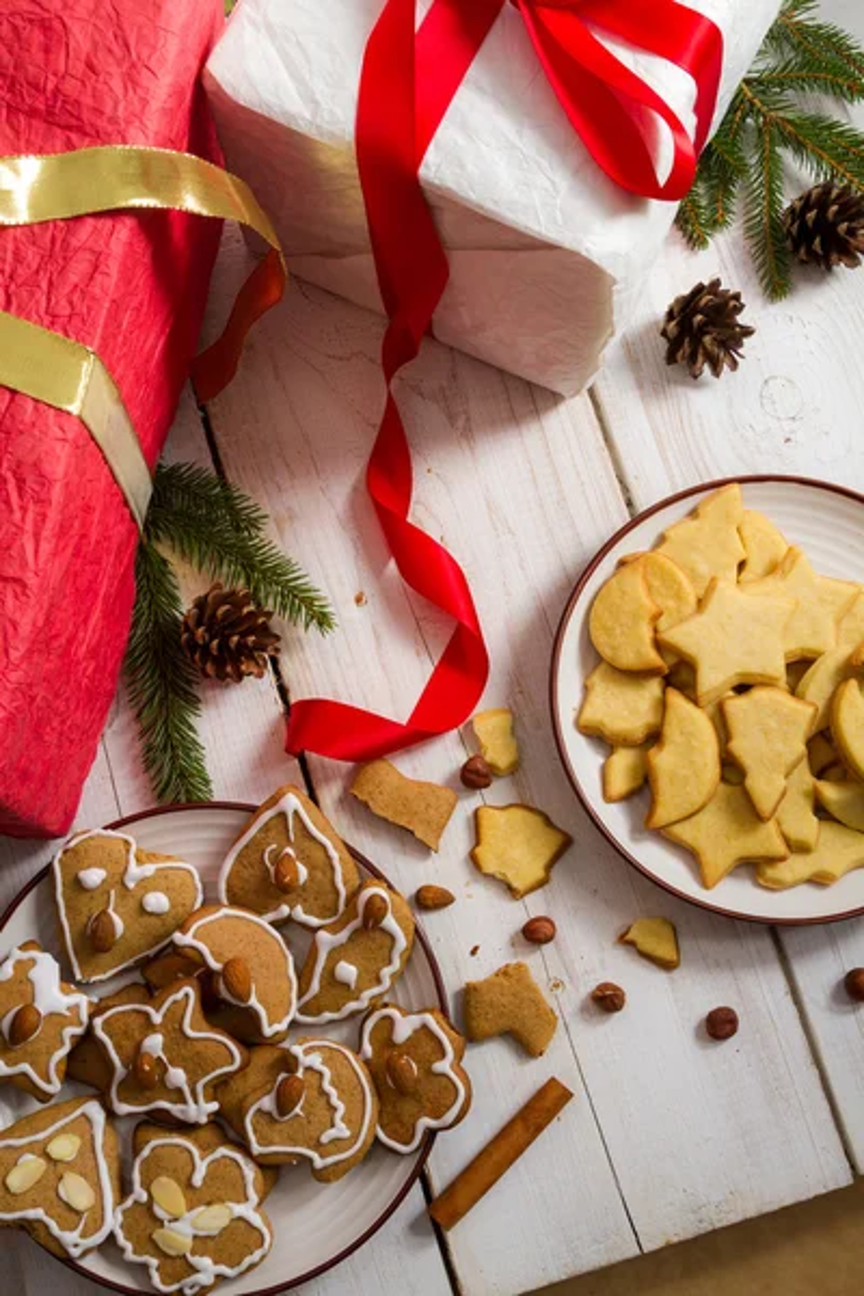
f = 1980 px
**Question:** I'd like the distance from the camera to the pine branch at <165, 685>. Round it.
**Answer:** Around 0.93 m

**Question:** Straight-line distance, the pine branch at <165, 685> to the pine cone at <705, 329>? Round it.
**Answer:** Around 0.31 m

**Question:** How much distance separates the camera from the glazed gingerbread cookie at <193, 1210>? Round it.
**Answer:** Around 0.86 m

